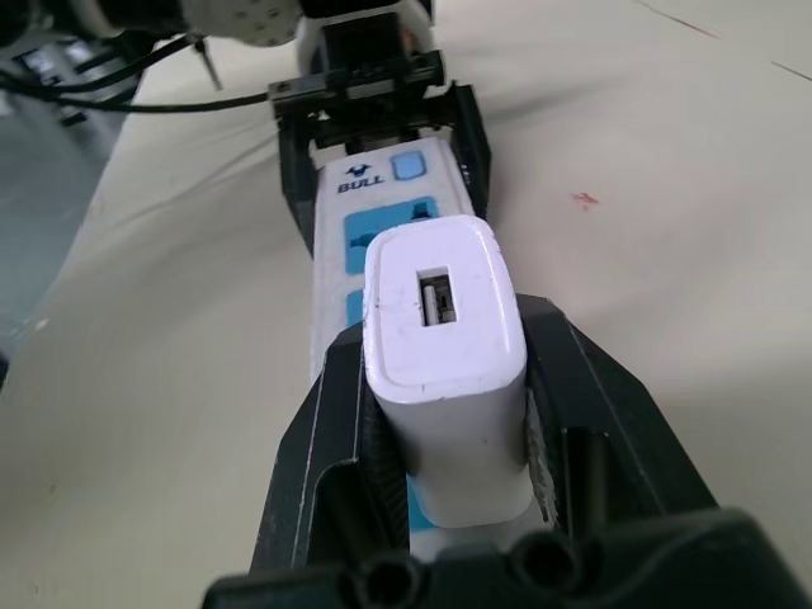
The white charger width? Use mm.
Width-wise, the white charger comes in at 23 mm.
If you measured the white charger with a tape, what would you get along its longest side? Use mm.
Taking its longest dimension, the white charger measures about 58 mm.
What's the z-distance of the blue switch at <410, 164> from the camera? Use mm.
Looking through the camera, the blue switch at <410, 164> is about 195 mm away.
